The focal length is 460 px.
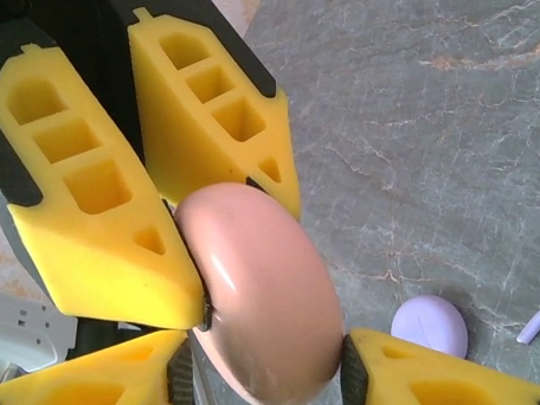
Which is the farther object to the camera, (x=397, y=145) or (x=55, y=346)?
(x=55, y=346)

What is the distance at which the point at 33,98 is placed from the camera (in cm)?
9.5

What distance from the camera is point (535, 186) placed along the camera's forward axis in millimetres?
266

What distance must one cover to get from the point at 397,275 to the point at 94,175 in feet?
0.921

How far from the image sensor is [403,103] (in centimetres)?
36.9

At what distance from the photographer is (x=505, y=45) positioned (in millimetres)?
304

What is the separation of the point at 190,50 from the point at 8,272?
84.2 centimetres

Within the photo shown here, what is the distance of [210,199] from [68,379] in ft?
0.126

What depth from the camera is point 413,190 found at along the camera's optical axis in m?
0.340

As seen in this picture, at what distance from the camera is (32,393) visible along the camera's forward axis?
6.7 cm

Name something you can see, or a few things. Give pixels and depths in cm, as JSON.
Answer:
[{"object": "lavender case", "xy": [430, 325], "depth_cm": 28.1}]

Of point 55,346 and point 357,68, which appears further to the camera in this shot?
point 55,346

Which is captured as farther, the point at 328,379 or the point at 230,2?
the point at 230,2

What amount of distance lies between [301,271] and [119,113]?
0.084 metres

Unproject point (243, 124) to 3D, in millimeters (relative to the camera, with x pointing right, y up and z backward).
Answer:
(-7, 19, -113)

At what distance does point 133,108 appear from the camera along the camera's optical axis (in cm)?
12.7

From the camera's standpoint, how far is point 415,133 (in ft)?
1.152

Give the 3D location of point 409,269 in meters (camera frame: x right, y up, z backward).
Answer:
(0.097, -0.046, -0.327)
